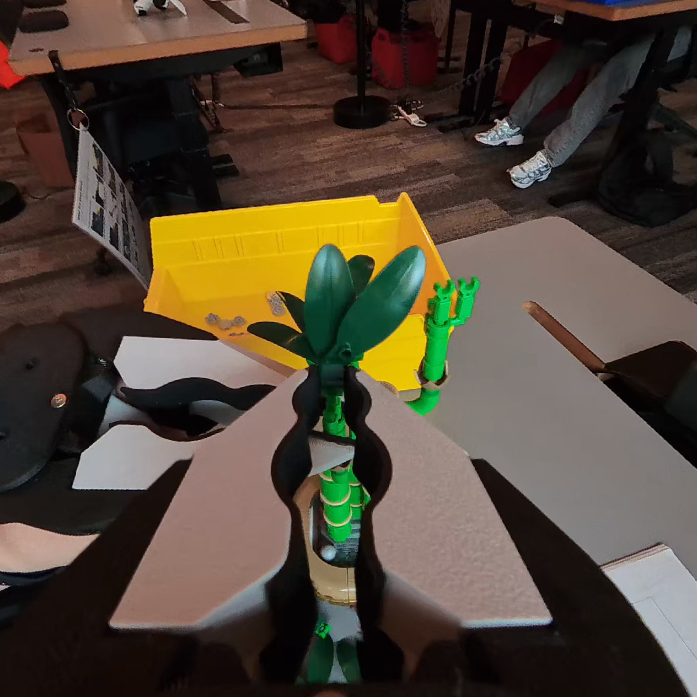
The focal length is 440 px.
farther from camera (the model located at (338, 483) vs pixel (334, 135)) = pixel (334, 135)
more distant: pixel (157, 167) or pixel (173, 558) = pixel (157, 167)
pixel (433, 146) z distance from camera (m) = 2.79
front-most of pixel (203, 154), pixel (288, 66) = pixel (203, 154)
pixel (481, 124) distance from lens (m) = 3.00
